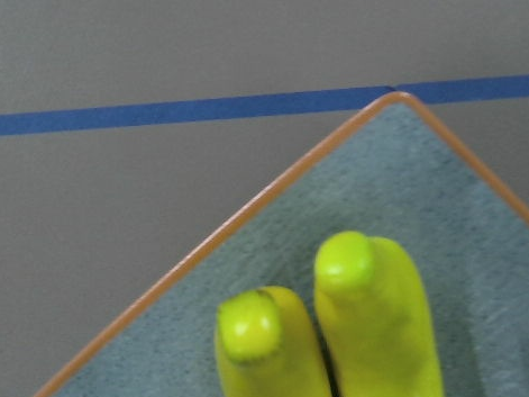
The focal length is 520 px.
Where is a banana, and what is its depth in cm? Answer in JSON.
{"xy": [371, 298], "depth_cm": 13.6}
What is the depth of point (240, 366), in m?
0.135
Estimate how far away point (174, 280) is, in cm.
17.2
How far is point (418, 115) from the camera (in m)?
0.167
